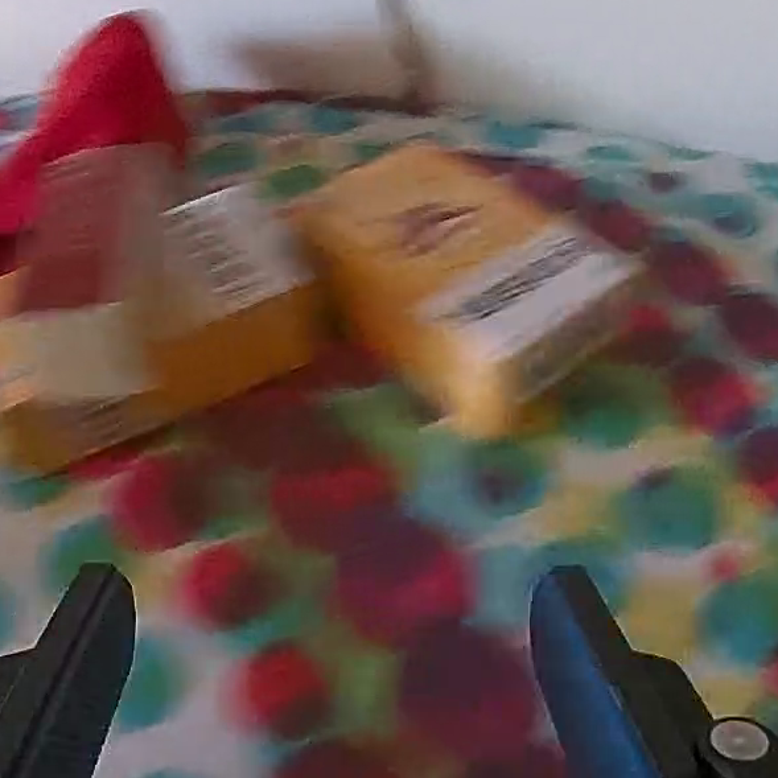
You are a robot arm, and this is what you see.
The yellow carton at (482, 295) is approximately 2.3 inches in width.
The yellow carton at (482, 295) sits 7.6 inches from the camera.
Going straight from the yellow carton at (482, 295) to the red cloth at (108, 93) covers 5.5 inches.
